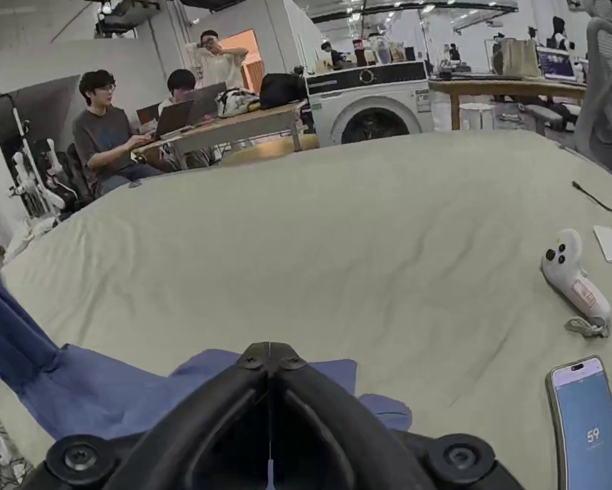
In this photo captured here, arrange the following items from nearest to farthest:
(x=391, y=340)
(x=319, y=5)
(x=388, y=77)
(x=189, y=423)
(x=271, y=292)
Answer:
(x=189, y=423), (x=391, y=340), (x=271, y=292), (x=388, y=77), (x=319, y=5)

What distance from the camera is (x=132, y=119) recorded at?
4.247 m

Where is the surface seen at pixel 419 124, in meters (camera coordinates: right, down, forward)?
(0.563, -0.563, 1.182)

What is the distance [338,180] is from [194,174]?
707 millimetres

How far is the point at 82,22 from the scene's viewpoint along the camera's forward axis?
314.0cm

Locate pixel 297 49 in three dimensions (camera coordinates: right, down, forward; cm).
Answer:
(-5.7, -423.9, 497.3)

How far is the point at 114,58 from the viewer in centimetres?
364.1

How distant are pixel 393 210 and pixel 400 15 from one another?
8.156 metres

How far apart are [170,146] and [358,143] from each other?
958mm

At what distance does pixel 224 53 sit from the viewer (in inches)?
81.72

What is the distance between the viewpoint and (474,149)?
2.268 feet

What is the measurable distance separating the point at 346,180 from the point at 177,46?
6.250 metres

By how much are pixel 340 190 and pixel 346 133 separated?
0.807 metres

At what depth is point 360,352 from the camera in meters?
0.258

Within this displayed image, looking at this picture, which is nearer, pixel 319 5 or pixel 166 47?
pixel 166 47

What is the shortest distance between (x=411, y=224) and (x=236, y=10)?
21.643 feet

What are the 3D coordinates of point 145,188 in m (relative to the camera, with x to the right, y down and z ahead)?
(-0.704, -0.247, 1.051)

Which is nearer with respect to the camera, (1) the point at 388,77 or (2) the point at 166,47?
(1) the point at 388,77

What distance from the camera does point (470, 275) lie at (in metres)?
0.306

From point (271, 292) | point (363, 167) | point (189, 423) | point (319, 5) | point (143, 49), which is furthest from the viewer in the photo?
point (319, 5)

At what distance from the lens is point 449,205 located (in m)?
0.453

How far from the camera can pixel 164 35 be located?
4234 mm

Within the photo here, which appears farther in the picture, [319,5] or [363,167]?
[319,5]
